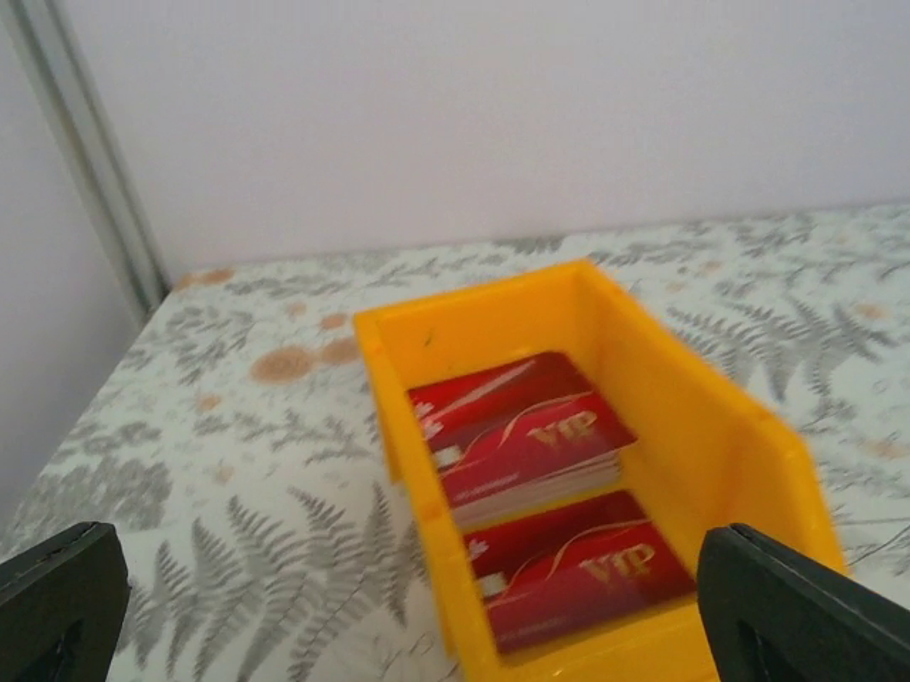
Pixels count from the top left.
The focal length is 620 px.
Give me the fingertip distance to the orange tray at x=718, y=465. Answer in m. Use a full sentence.
The gap between the jaw tips and the orange tray at x=718, y=465 is about 0.168 metres.
